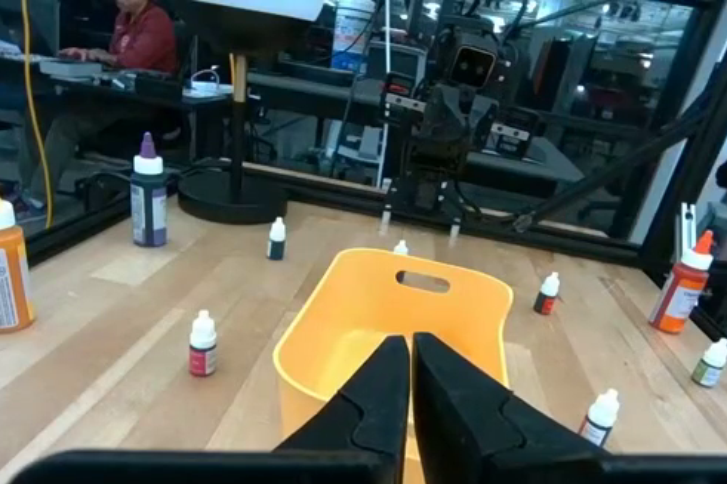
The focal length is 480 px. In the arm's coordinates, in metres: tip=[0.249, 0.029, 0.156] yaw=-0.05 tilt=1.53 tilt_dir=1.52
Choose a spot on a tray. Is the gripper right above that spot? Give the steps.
Tray: at (403, 318)
Going straight down, the gripper lands: below the image
Gap right in the image ≈ 0.043 m
Gap up in the image ≈ 0.283 m
Image right, in the arm's axes = (cos(yaw), sin(yaw)) = (cos(-0.05), sin(-0.05)) = (0.999, -0.050)
Image up, in the arm's axes = (-sin(yaw), cos(yaw)) = (0.050, 0.999)
Move = gap right × image right + gap up × image up = 0.043 × (0.999, -0.050) + 0.283 × (0.050, 0.999) = (0.057, 0.281) m
Goal = tip + move = (0.249, 0.029) + (0.057, 0.281) = (0.306, 0.310) m
Distance to move = √(0.057² + 0.281²) = 0.287 m
Lined up (within 0.02 m)? 0.287 ≥ 0.02, so no
